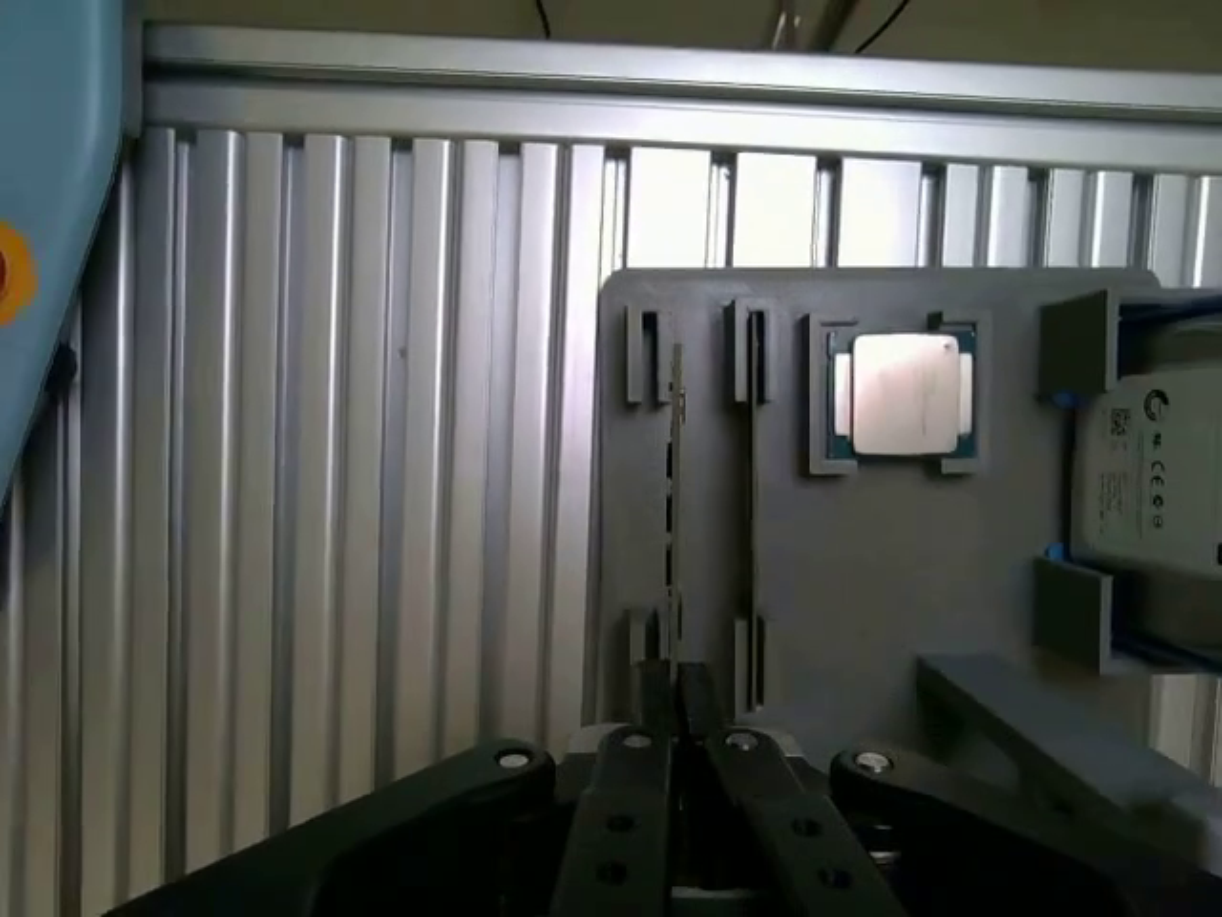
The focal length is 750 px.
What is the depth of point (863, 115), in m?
0.281
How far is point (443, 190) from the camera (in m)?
0.279
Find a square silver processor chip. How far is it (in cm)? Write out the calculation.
Pixel: (905, 373)
Edges: (906, 335), (906, 453)
Size in pixels = 453 − 335 = 118 px
Actual size ≈ 4.1 cm
Distance from the camera = focal length × actual size / size in pixels = 750 × 4.1 / 118 = 26.1 cm
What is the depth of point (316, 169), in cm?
27.8
